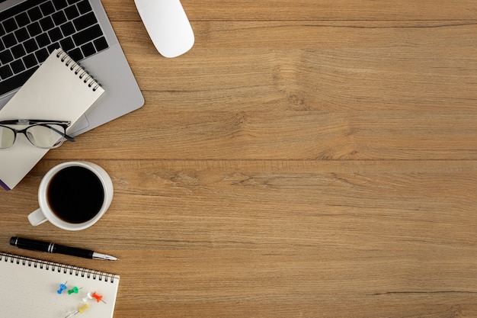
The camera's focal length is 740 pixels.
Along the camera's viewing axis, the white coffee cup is 0.93 metres out.
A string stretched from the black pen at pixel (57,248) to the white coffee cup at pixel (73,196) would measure 0.08 metres.
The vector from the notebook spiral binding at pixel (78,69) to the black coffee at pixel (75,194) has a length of 0.16 metres.
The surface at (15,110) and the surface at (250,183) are 0.31 metres apart.
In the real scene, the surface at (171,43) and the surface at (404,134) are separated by 0.33 metres, point to point.
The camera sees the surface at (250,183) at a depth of 0.97 metres.
